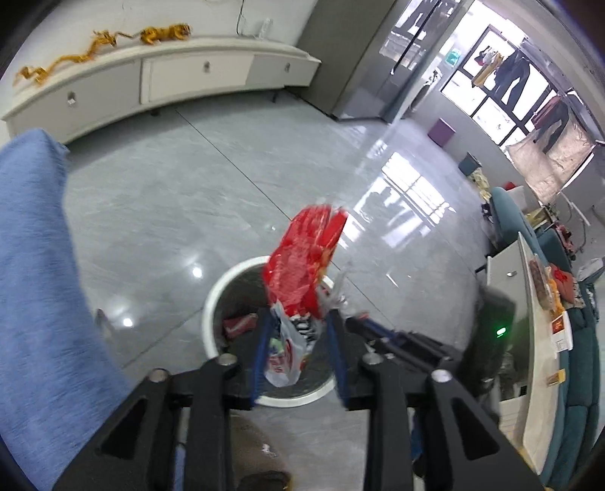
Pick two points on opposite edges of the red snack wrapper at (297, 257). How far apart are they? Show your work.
Actual size ~ 3.5 cm
Edge pixels: (273, 251), (327, 265)
Size in the image = sqrt((327 - 273)**2 + (265 - 251)**2) = 56 px
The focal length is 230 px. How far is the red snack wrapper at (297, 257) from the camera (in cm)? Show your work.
Depth = focal length * actual size / size in the image = 230 * 3.5 / 56 = 14.4 cm
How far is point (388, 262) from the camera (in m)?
0.933
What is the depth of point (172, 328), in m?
0.513
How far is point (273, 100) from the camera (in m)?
1.311
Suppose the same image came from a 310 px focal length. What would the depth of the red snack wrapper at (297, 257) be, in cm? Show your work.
Depth = focal length * actual size / size in the image = 310 * 3.5 / 56 = 19.4 cm
